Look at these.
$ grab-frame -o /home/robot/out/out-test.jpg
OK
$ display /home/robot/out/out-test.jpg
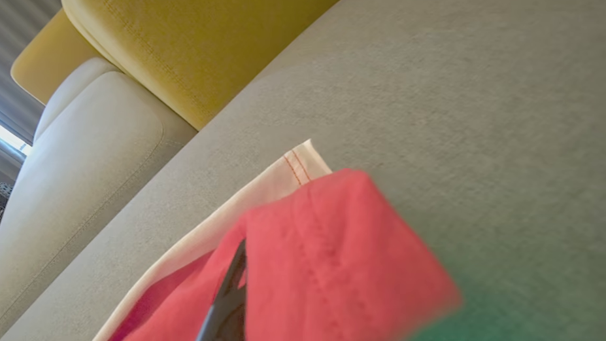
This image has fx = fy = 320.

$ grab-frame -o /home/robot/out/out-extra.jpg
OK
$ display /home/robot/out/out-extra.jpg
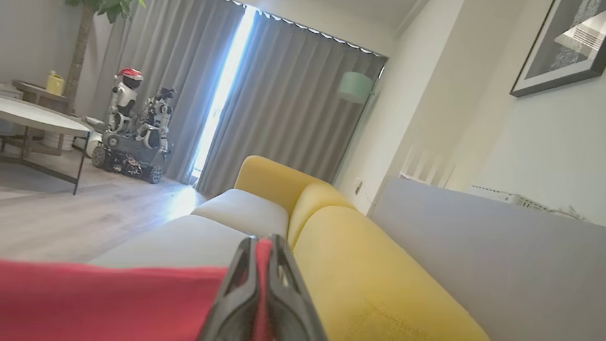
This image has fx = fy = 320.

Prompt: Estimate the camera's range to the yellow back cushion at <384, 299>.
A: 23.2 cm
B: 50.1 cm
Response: B

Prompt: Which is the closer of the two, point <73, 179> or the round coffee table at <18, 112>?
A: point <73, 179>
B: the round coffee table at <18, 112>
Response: B

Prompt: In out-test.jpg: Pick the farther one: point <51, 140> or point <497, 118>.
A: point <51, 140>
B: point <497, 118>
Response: A

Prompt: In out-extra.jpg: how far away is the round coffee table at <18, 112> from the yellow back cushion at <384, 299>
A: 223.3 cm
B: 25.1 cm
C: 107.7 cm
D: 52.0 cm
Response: A

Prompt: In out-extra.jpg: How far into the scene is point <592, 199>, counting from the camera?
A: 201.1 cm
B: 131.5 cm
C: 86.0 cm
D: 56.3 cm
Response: C

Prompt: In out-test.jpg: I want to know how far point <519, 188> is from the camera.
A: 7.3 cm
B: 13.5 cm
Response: B

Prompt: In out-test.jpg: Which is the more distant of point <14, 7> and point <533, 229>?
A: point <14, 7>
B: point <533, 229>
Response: A

